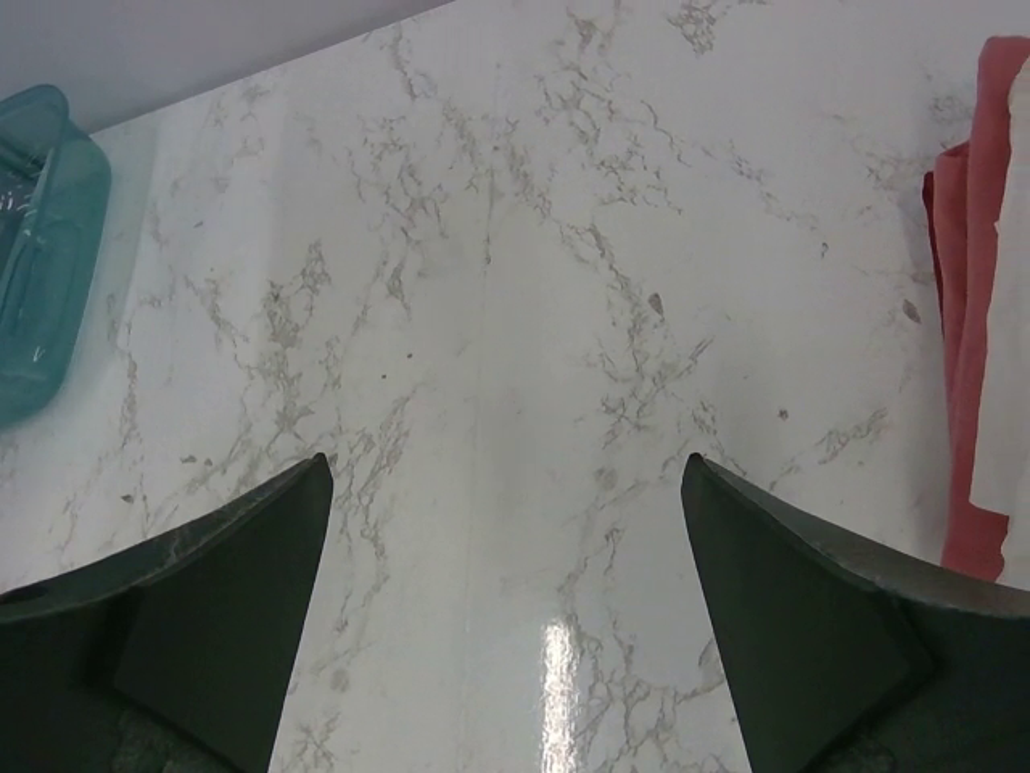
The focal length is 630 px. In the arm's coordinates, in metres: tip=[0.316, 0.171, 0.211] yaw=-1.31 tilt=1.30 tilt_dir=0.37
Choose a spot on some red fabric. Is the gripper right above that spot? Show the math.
Red fabric: pixel (963, 192)
Spot straight below the gripper: (663, 574)
Offset right in the image: about 0.156 m
Offset up in the image: about 0.143 m
Image right, in the arm's axes = (cos(yaw), sin(yaw)) = (cos(-1.31), sin(-1.31)) = (0.258, -0.966)
Image up, in the arm's axes = (-sin(yaw), cos(yaw)) = (0.966, 0.258)
Move = offset right * image right + offset up * image up = 0.156 * (0.258, -0.966) + 0.143 * (0.966, 0.258) = (0.178, -0.114) m
Goal = tip + move = (0.316, 0.171) + (0.178, -0.114) = (0.494, 0.057) m
Distance to move = sqrt(0.178^2 + (-0.114)^2) = 0.211 m
Lined up (within 0.02 m)? 0.211 >= 0.02, so no
